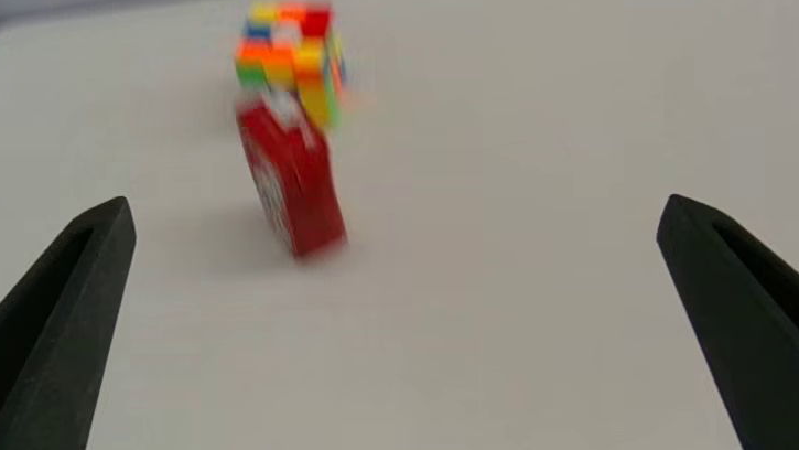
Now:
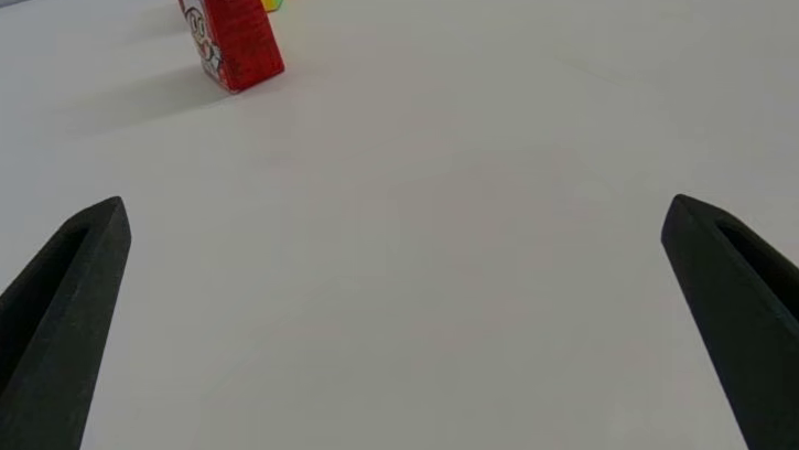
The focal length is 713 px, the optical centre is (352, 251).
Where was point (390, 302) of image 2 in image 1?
out of view
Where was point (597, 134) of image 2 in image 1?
[636, 413]
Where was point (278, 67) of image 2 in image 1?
[344, 235]
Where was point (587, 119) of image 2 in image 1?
[629, 390]
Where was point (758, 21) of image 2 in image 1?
hidden
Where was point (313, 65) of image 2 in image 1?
[377, 231]
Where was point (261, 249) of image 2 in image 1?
out of view
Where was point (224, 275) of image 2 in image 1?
out of view
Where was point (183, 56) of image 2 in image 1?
[243, 176]
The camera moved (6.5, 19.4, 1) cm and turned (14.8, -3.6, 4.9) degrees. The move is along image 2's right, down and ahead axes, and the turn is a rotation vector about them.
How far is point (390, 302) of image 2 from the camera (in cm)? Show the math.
In image 1: out of view, so can't triangulate
Estimated depth ≈ 24.4 cm
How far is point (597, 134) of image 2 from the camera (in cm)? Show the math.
In image 1: (636, 413)
Lens distortion: small
Without the rotation = (636, 413) rotated by (-14.8, 3.6, -4.9) degrees = (743, 600)
Parallax in y = 600 - 134 = 466 px
Pixels from centre = 600 - 251 = 349 px
Depth = (focal length · move down - pixels from centre · move ahead) / parallax = (713 · 19.4 - 349 · 1) / 466 = (13832.2 - 349) / 466 = 13483.2 / 466 = 28.9 cm
